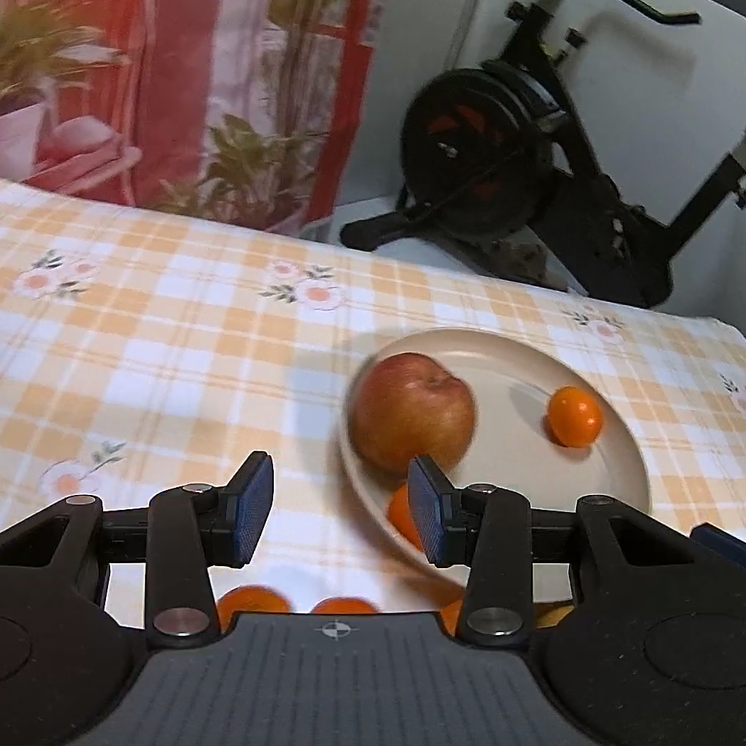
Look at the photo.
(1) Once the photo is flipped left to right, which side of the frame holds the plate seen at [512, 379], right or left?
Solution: Left
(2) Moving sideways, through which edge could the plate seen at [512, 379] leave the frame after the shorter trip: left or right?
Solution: Right
